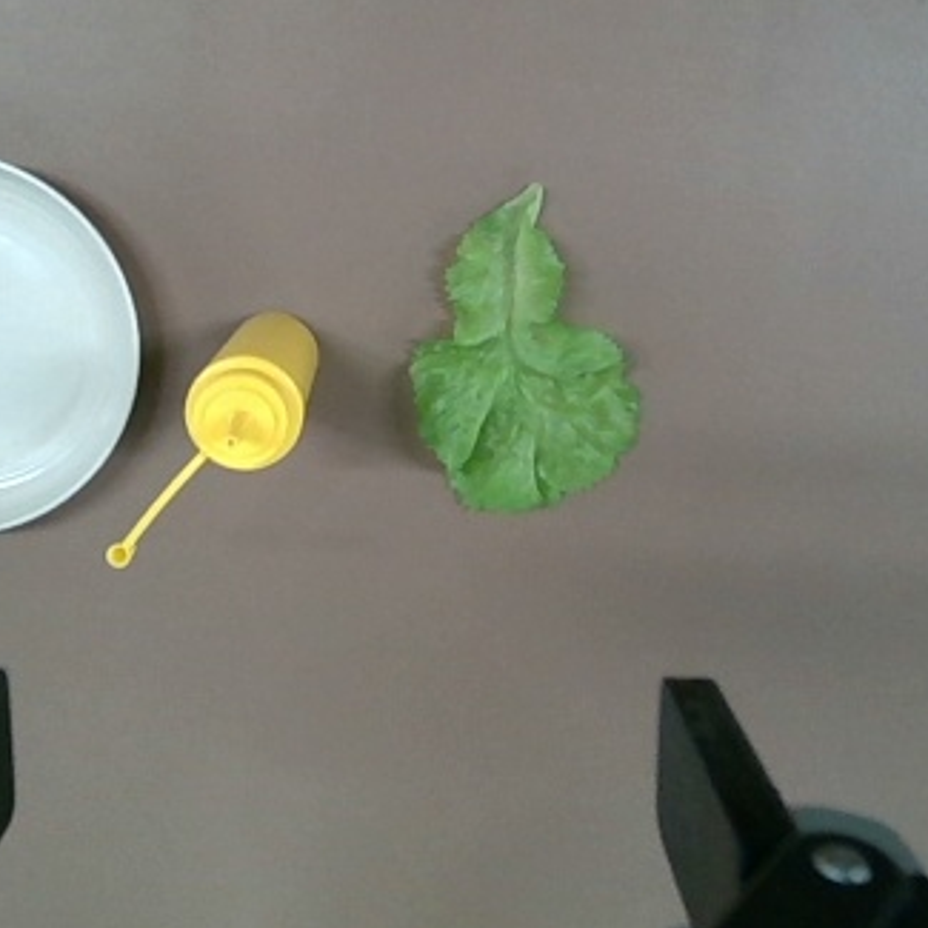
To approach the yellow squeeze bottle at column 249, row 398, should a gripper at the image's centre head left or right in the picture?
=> left
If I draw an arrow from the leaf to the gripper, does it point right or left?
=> left
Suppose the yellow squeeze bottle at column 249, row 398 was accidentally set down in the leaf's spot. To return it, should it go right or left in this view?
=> left
